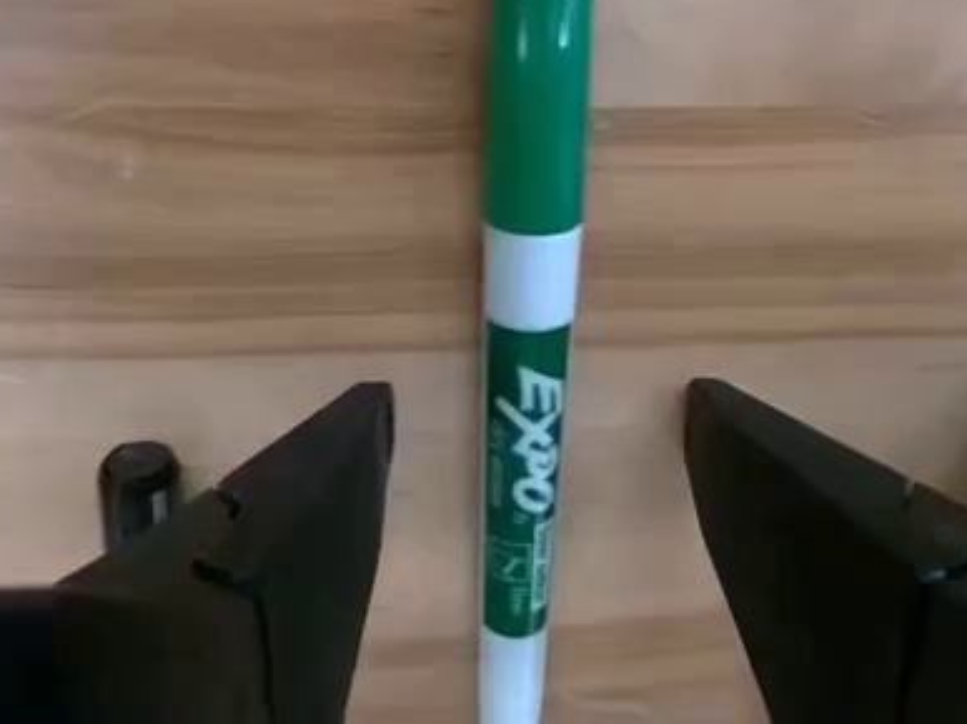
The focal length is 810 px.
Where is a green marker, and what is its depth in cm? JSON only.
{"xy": [534, 106], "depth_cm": 8.4}
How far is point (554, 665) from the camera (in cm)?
12.8
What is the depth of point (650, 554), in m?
0.12
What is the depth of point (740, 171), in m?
0.10
